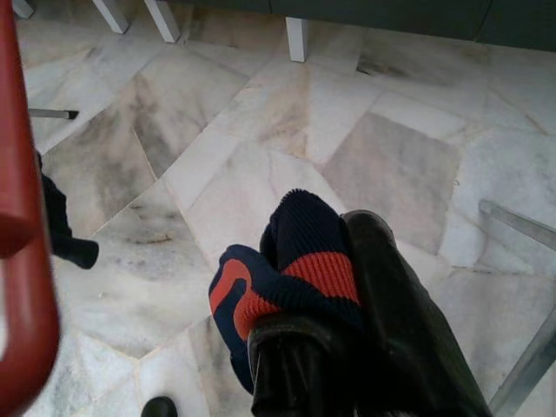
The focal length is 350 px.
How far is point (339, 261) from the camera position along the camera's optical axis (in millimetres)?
64

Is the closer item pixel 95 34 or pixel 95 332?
pixel 95 332

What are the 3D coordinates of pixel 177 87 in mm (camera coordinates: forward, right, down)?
(971, -277, -328)

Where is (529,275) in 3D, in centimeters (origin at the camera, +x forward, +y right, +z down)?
(64.8, 46.9, 13.1)

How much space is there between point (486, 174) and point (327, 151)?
0.344 m

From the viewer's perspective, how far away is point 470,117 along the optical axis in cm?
80.7

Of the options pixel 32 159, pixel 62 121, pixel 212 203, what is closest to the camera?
pixel 32 159

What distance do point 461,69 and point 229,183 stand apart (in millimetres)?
636

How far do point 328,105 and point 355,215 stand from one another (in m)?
0.836

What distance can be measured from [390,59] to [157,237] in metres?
0.730

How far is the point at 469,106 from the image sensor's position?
81.9cm

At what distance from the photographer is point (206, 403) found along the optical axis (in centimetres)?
64.5

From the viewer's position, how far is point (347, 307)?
5.9 cm

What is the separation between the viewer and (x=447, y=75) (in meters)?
0.860

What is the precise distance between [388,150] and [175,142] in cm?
52.8

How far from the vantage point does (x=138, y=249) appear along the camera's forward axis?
794mm

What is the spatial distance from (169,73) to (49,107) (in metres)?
0.376

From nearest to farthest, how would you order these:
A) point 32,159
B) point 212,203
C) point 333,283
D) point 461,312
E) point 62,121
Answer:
point 333,283
point 32,159
point 461,312
point 212,203
point 62,121

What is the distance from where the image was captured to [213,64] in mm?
983

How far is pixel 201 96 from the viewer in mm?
943

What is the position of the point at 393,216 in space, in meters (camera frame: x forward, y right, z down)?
(0.731, 0.244, 0.024)

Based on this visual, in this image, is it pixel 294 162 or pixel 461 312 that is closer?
pixel 461 312

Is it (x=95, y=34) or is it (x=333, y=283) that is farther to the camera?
(x=95, y=34)
